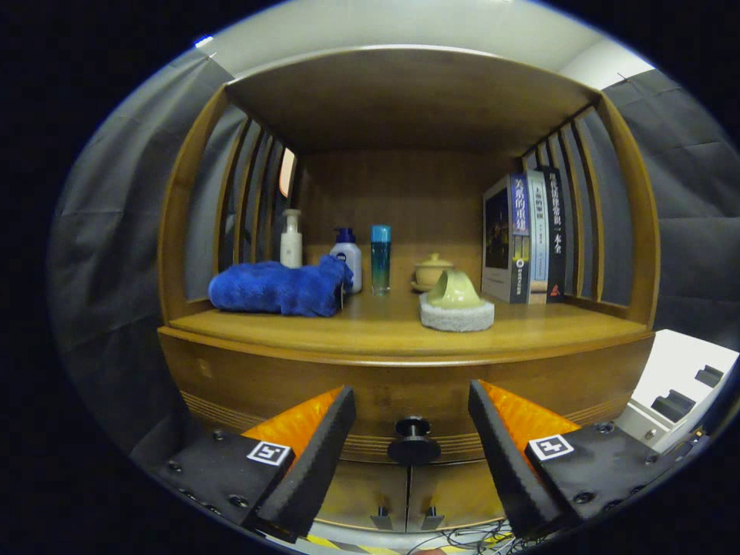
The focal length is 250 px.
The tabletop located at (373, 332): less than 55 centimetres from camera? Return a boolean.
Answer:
True
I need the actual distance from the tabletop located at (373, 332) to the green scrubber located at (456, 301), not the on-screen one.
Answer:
About 0.086 metres
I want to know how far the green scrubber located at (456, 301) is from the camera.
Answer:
About 0.229 metres
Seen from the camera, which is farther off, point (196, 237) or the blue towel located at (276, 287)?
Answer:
Point (196, 237)
